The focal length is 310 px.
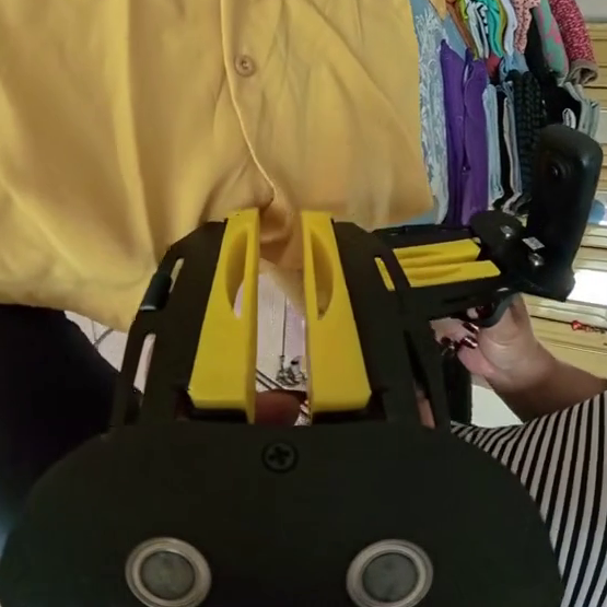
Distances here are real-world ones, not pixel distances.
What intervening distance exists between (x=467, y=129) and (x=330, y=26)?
2.195 ft

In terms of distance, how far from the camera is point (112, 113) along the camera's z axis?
13.9 centimetres

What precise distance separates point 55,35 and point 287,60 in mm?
209

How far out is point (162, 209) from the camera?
0.178 meters

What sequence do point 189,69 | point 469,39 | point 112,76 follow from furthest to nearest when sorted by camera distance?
1. point 469,39
2. point 189,69
3. point 112,76

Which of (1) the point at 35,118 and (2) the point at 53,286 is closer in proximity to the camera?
(1) the point at 35,118

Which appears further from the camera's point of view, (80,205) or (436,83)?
(436,83)

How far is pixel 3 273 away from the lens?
121 millimetres

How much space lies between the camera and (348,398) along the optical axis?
0.070 m

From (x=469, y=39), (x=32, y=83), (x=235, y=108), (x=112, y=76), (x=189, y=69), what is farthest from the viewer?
(x=469, y=39)

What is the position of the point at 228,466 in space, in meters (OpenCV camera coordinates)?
(-0.013, 0.031, 0.054)

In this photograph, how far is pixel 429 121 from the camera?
0.529 m

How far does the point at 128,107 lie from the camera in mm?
142

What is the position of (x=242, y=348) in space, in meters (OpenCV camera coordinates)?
(-0.015, 0.011, 0.077)

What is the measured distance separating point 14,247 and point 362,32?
0.470m

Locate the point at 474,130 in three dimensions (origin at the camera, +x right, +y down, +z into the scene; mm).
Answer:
(551, -501, 776)

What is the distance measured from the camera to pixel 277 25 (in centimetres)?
21.2

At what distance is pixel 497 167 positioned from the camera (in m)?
0.973

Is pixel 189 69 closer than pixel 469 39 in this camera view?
Yes

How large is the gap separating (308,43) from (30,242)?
315 mm

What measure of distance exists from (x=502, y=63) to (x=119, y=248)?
5.098 ft

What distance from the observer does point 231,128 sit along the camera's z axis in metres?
0.207

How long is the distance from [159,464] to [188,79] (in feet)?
0.757
